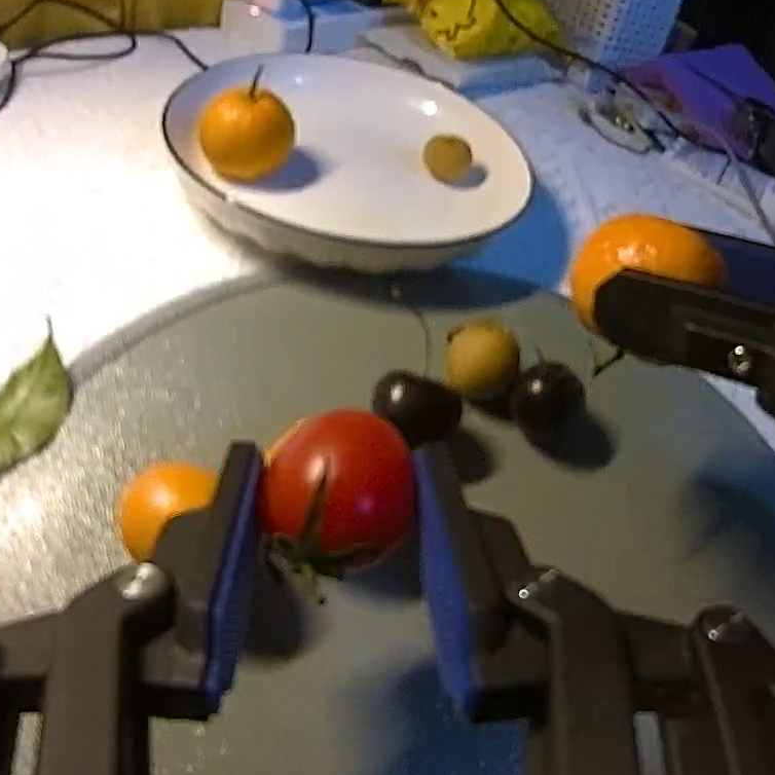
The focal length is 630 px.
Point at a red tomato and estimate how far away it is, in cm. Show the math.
Position in the image: (351, 449)
Edges: (261, 484), (413, 484)
Size in pixels = 413 - 261 = 152 px
Real size ≈ 2.8 cm
Distance from the camera = focal length · real size / size in pixels = 630 · 2.8 / 152 = 11.6 cm
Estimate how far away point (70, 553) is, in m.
0.15
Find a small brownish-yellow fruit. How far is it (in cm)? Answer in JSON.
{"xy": [448, 156], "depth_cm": 30.2}
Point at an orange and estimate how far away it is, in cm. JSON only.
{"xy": [654, 245], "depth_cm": 13.8}
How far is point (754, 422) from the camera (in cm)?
23.7
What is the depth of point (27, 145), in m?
0.29
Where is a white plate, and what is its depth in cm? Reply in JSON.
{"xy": [357, 198], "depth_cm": 28.8}
